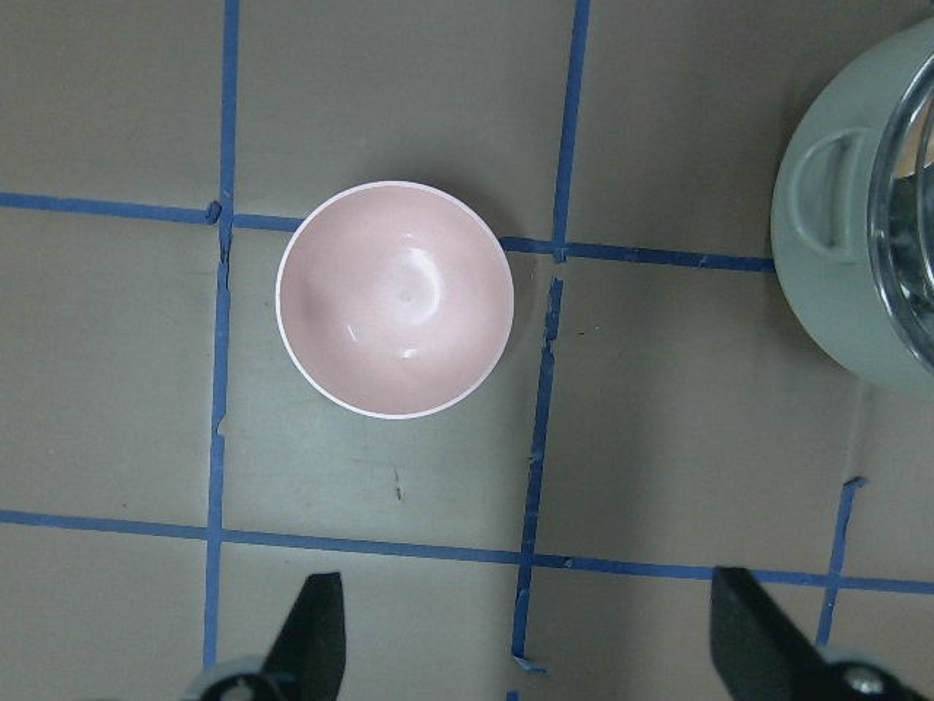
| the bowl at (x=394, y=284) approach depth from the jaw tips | 330 millimeters |
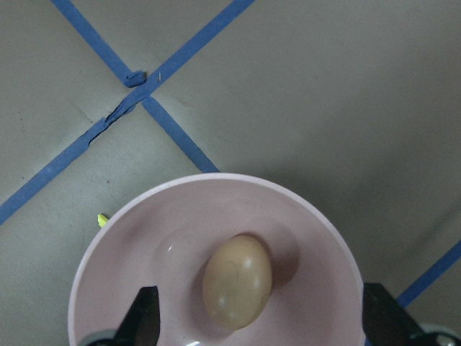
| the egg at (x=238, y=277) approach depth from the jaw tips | 36 millimeters |
